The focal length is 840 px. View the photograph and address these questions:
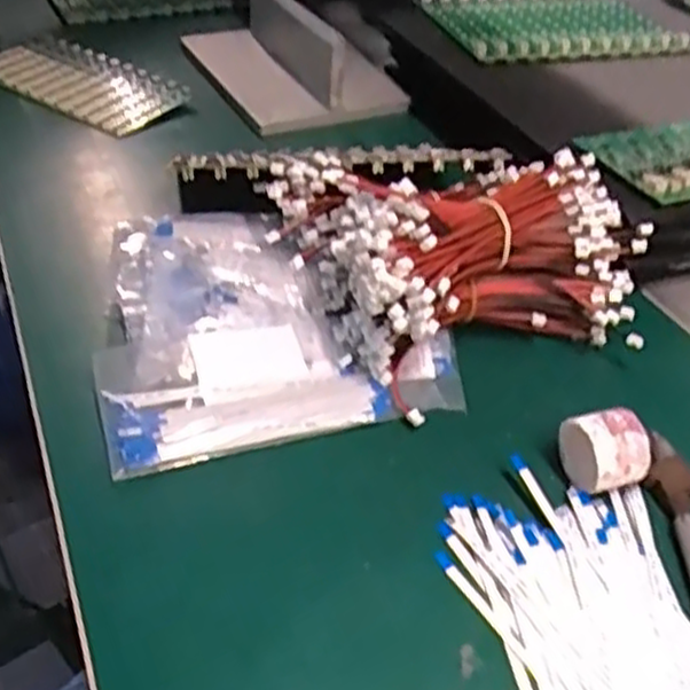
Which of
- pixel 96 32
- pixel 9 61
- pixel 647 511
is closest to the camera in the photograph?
pixel 647 511

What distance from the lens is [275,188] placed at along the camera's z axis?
1.436 feet

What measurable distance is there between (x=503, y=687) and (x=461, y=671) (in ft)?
0.052

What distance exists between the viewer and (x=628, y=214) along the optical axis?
46.3 cm

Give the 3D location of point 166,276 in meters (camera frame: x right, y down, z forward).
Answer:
(-0.094, -0.036, 0.442)

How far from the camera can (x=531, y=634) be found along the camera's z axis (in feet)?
1.065

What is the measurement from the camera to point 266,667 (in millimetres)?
315

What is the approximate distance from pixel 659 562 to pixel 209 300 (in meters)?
0.245

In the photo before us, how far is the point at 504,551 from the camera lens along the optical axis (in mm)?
353

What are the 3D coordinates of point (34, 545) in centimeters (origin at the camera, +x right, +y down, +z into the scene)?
(-26.3, 16.9, 71.3)

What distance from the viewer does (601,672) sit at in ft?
1.027

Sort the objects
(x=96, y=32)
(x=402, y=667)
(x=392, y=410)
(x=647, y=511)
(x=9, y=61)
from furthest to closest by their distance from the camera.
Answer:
(x=96, y=32)
(x=9, y=61)
(x=392, y=410)
(x=647, y=511)
(x=402, y=667)

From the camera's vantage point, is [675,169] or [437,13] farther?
[437,13]

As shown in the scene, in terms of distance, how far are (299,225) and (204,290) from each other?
0.061m

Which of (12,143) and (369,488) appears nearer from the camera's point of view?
(369,488)

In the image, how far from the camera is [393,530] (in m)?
0.359

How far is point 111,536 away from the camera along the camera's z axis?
0.352m

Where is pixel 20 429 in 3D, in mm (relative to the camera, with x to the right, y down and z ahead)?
(-287, 74, 743)

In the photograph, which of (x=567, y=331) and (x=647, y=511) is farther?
(x=567, y=331)

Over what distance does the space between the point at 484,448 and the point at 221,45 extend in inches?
18.58

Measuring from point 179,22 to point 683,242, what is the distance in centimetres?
57.2

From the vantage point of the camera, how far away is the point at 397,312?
15.45 inches

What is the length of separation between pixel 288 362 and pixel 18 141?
329 mm
